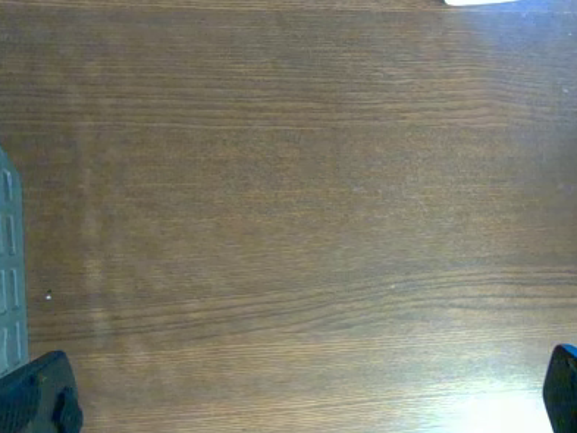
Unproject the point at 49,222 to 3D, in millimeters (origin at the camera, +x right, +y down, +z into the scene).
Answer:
(-188, 4, 384)

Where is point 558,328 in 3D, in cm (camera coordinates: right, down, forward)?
(24.2, 10.0, 41.4)

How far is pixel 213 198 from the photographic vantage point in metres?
0.40

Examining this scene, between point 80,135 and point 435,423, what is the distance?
1.241 ft

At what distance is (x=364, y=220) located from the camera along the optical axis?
40.5 cm

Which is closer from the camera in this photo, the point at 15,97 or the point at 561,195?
the point at 15,97

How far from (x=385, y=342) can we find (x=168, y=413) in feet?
0.60

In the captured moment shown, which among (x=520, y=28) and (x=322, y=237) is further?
(x=520, y=28)

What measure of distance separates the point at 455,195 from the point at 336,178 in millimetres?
107

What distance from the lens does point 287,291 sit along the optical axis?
39.6cm

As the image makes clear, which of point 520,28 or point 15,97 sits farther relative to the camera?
point 520,28

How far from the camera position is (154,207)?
0.39 m

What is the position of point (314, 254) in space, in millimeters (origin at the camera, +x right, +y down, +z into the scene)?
(23, 32, 400)

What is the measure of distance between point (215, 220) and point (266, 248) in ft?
0.16

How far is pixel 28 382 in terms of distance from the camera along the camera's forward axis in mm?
86

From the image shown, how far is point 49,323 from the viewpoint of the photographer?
1.247ft

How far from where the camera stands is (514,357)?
16.09 inches

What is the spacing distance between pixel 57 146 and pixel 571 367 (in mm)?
394

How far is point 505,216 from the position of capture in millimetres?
415

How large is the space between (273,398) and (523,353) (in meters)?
0.22

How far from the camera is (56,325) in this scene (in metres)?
0.38
